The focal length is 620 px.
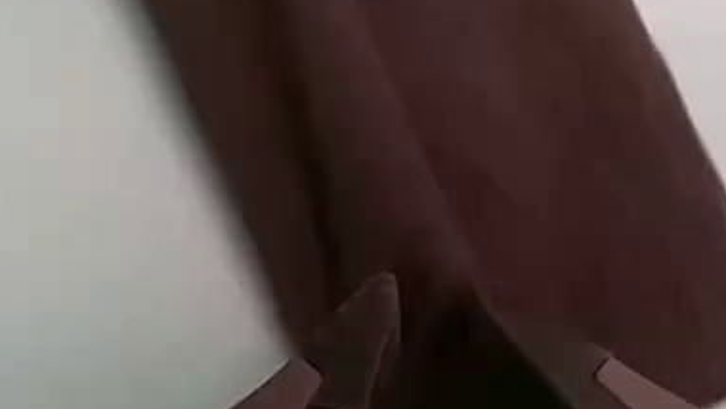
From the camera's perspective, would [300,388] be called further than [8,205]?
No

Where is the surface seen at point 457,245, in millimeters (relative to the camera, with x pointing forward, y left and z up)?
(134, -20, -9)

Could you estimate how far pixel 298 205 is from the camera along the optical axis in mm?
130

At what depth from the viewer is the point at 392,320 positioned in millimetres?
92

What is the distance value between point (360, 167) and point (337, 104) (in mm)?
15

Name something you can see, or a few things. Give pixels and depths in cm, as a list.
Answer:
- ridge (375, 129): 13.2 cm

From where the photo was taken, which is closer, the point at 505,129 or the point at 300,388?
the point at 300,388

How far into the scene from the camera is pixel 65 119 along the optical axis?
0.127 meters

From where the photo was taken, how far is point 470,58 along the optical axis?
0.150 meters

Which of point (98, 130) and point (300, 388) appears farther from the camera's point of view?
point (98, 130)

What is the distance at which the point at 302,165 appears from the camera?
130mm

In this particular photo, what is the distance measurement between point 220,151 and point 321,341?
65mm

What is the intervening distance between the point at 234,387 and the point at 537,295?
69 millimetres

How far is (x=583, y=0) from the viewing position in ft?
0.537

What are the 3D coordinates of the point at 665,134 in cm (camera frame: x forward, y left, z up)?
(16.3, -8.0, 1.9)

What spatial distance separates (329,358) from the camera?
74mm

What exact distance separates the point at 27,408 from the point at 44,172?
0.044m

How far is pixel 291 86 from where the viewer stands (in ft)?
0.433
